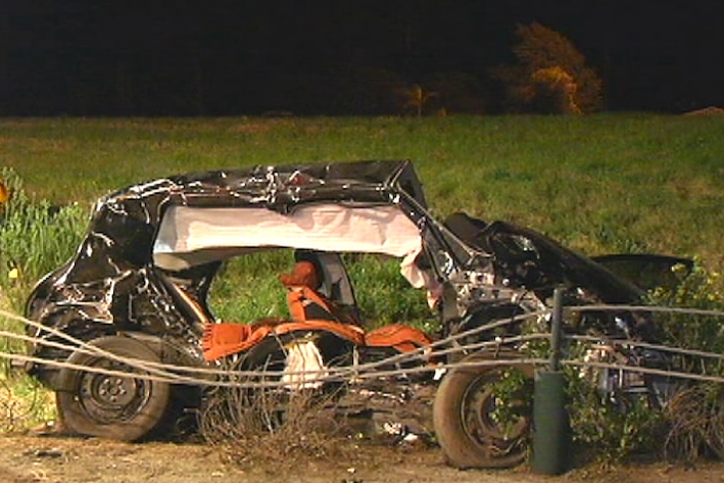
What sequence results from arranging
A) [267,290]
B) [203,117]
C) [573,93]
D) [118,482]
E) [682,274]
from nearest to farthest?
[118,482]
[682,274]
[267,290]
[203,117]
[573,93]

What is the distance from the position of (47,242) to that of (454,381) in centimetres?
745

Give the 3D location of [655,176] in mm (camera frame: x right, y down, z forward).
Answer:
(4332, -966, 22292)

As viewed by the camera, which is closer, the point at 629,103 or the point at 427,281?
the point at 427,281

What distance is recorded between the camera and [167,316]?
955cm

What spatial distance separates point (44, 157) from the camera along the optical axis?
90.0ft

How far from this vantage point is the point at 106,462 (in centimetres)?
889

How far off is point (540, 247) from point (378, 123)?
25657 millimetres

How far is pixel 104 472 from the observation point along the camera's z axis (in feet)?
28.3

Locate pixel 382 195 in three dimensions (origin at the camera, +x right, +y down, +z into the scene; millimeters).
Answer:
(124, -279, 9158)

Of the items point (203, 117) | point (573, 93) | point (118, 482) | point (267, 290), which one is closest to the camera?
point (118, 482)

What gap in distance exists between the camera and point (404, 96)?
61.8 meters

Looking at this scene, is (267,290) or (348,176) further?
(267,290)

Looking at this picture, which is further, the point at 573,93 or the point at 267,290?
the point at 573,93

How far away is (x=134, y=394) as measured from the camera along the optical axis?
30.7ft

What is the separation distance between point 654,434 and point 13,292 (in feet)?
23.3

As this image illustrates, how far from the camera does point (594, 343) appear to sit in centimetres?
875

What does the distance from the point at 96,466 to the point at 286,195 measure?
1.99 m

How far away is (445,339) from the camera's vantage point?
886 cm

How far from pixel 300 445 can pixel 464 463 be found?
3.12ft

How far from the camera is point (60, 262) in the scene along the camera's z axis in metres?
15.1

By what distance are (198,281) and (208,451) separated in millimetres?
1262

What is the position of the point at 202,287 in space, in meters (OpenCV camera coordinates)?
(-1.04, 0.30, 9.87)
